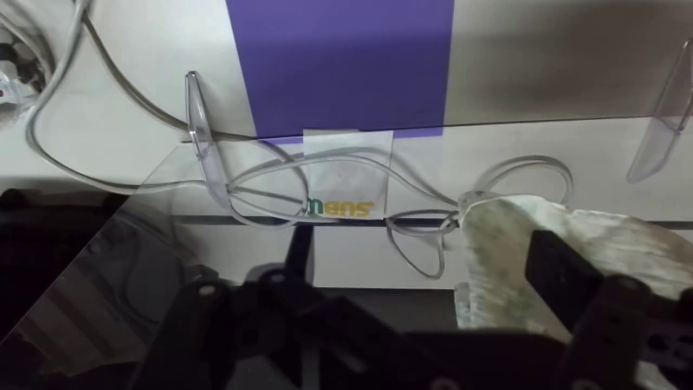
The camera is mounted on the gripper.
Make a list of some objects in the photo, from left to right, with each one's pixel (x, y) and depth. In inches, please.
clear plastic bracket: [207, 152], 21.3 in
purple sheet: [361, 64], 19.5 in
crumpled white paper wrapper: [496, 232], 10.6 in
clear plastic bracket: [673, 111], 20.2 in

